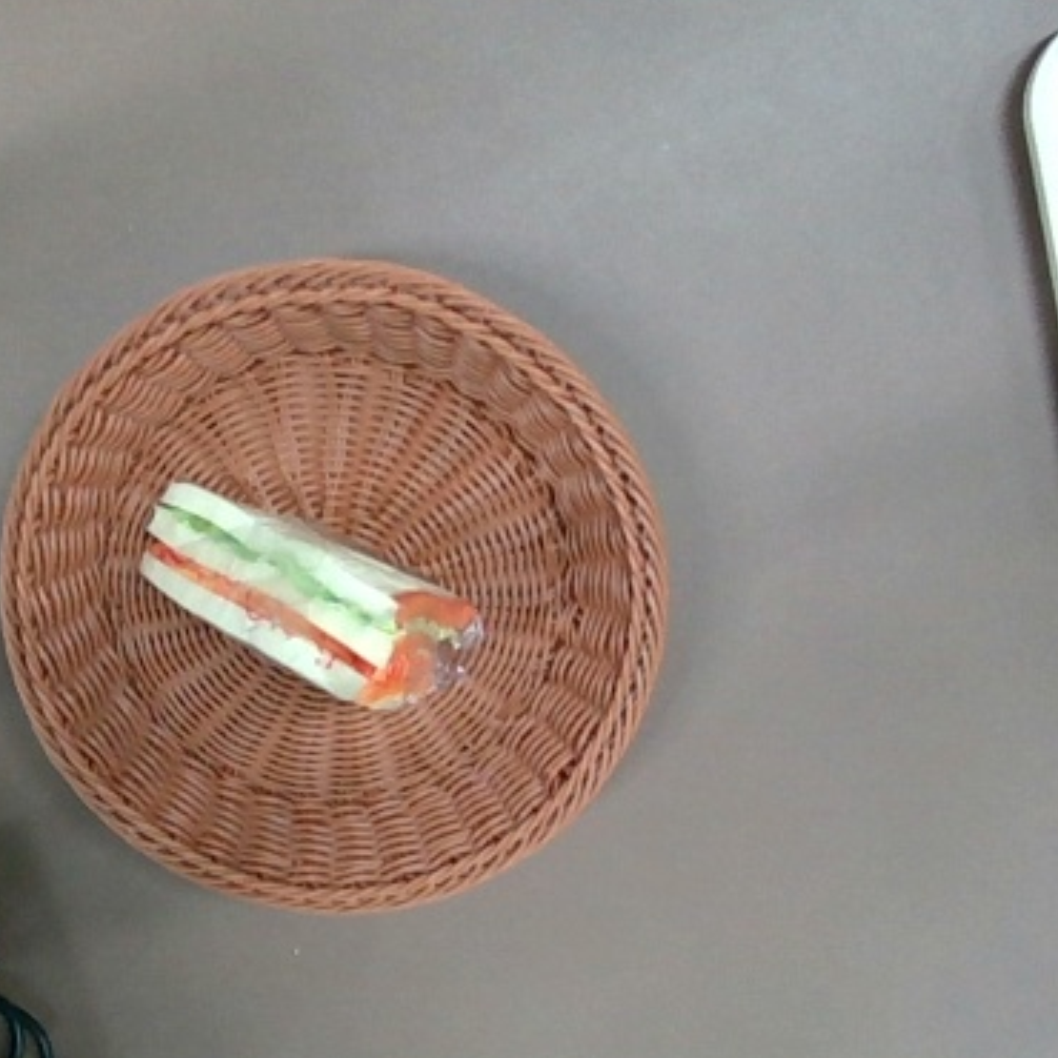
1. Does the basket at (361, 398) have a width larger than 10 centimeters?
yes
2. What's the distance from my viewpoint to the basket at (361, 398)? Use cm.
about 50.5 centimeters
